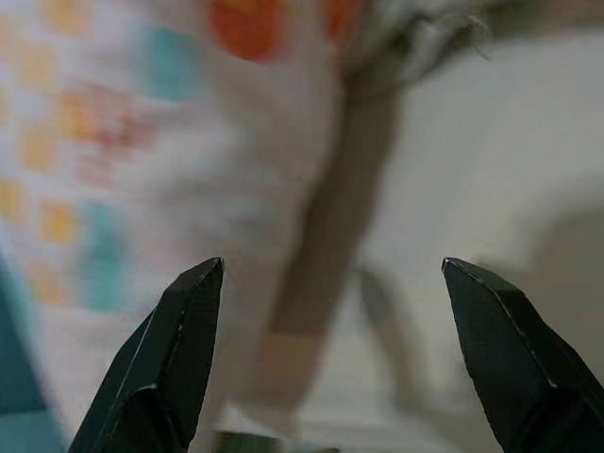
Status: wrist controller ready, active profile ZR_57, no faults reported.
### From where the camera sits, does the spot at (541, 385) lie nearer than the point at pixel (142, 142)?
Yes.

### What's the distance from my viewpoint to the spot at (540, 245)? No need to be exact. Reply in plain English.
The spot at (540, 245) has a depth from the camera of 15 centimetres.

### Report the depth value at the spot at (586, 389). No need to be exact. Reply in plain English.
The estimated depth of the spot at (586, 389) from the camera is 7 centimetres.

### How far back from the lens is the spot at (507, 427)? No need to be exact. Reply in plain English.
In this image, the depth of the spot at (507, 427) is roughly 8 centimetres.

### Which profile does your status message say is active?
ZR_57

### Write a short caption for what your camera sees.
A blurry close-up of a colourful patterned cloth beside a pale surface, with two dark gripper fingers in the foreground.

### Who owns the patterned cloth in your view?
I can't tell from the photo who owns it.

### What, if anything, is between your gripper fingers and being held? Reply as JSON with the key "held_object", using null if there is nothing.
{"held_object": null}

